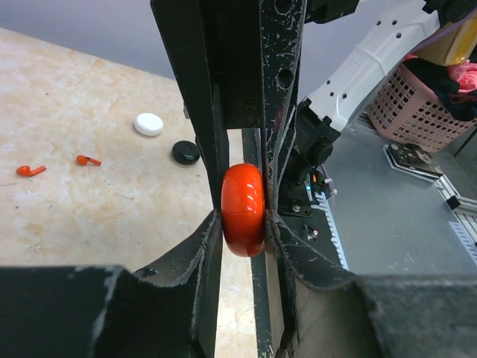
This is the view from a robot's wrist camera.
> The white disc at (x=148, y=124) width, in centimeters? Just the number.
5.0
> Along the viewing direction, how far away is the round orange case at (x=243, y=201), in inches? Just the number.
5.3
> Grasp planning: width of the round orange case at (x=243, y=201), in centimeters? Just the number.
2.1
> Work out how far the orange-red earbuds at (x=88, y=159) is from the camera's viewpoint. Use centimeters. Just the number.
42.2
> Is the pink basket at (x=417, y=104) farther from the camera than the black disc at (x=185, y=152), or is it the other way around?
pink basket
